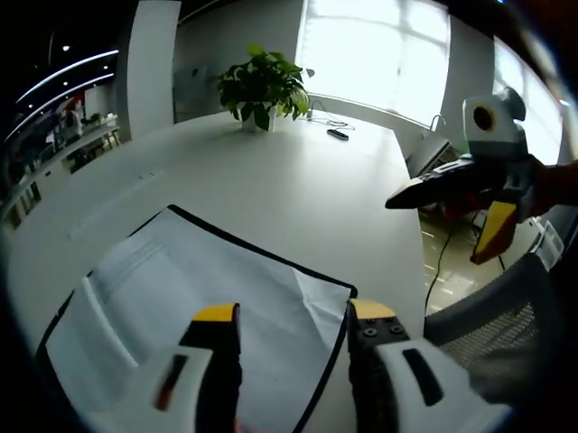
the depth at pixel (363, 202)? about 35.1 cm
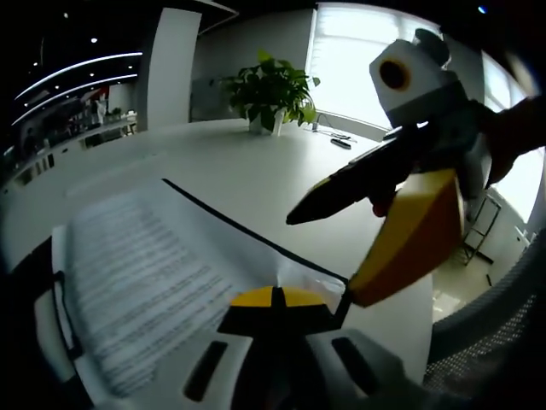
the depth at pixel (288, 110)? about 66.9 cm
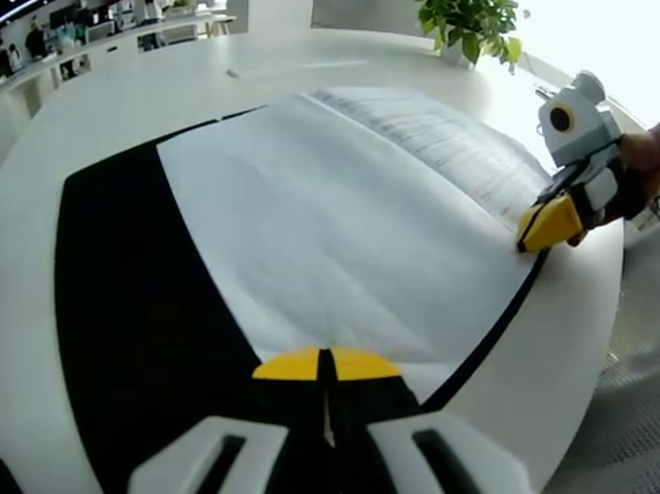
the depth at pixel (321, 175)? about 21.2 cm
